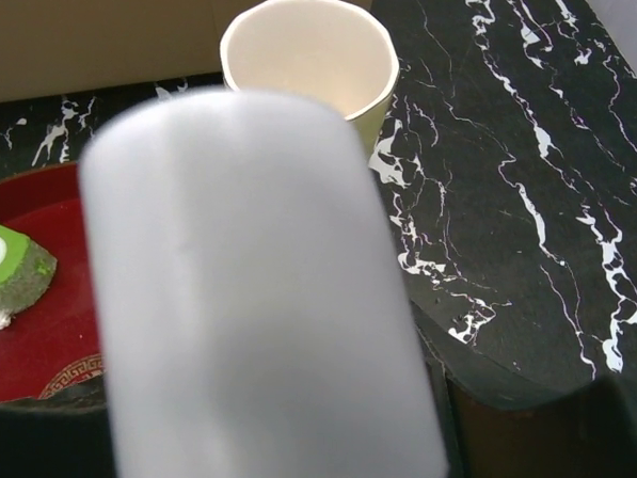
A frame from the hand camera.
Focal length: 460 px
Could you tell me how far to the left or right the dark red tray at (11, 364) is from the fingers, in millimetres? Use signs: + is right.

-175

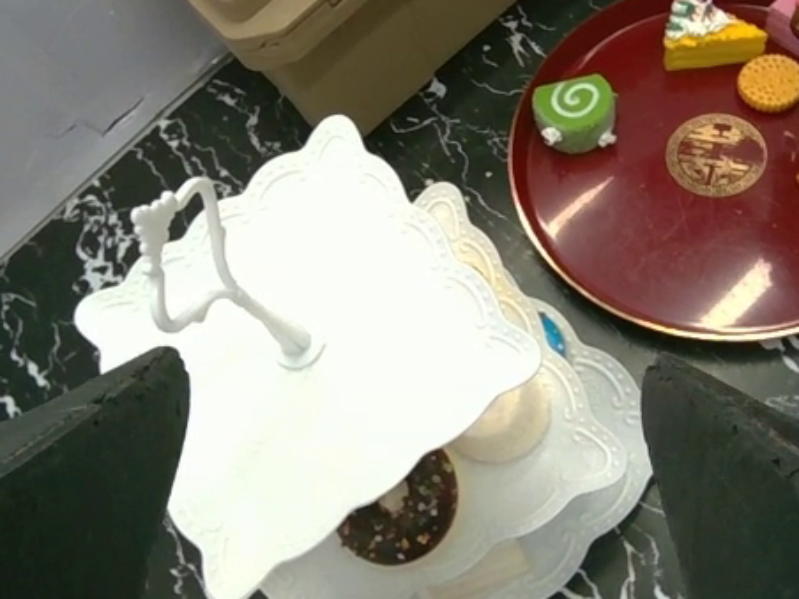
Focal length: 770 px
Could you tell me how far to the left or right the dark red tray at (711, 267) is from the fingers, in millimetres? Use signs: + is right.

+202

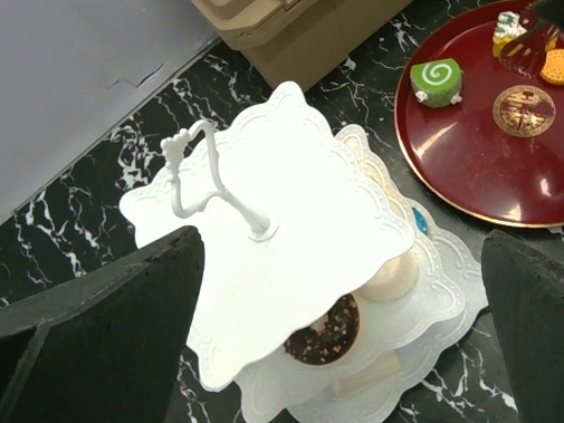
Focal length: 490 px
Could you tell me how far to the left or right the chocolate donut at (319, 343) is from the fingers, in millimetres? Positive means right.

-19

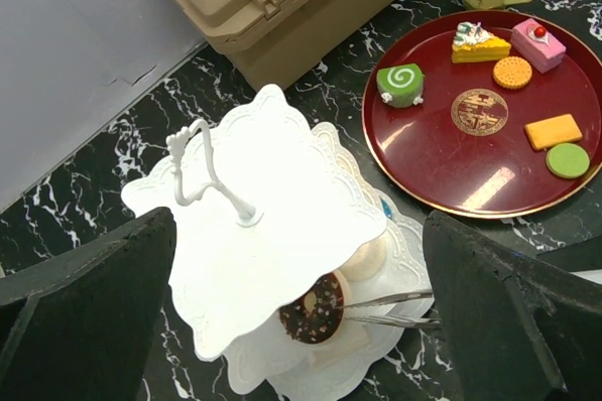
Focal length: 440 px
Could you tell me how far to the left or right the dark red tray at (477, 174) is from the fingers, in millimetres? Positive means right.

+214

